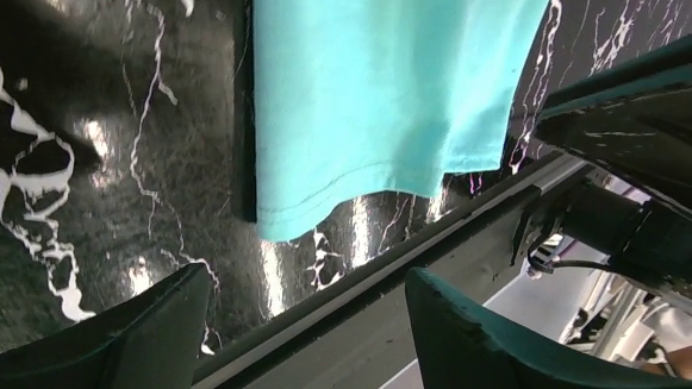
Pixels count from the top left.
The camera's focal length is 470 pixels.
<question>Figure out whether the teal cloth at pixel column 394, row 35 lies left or right of the hand. Reply in plain English.</question>
<answer>In the photo, the teal cloth at pixel column 394, row 35 is found to the right of the gripper.</answer>
